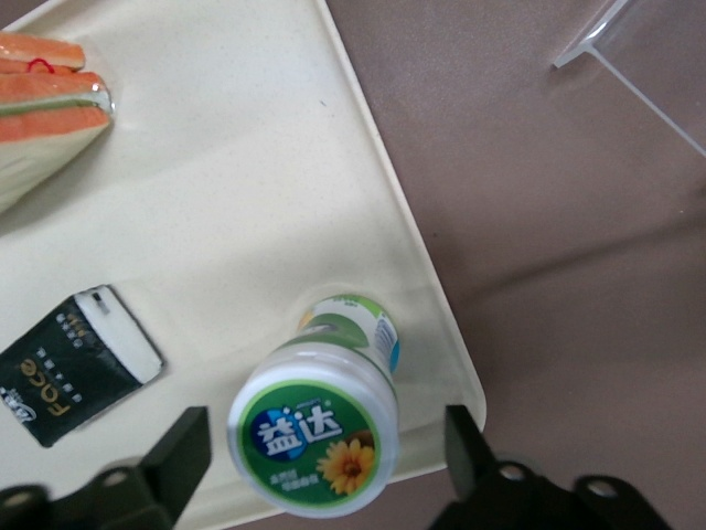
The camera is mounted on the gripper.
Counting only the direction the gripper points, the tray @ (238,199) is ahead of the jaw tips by 5.9 centimeters.
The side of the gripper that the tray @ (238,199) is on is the left.
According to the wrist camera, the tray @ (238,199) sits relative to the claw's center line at 7.8 centimeters up.
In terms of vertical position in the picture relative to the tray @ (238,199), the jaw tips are further down.
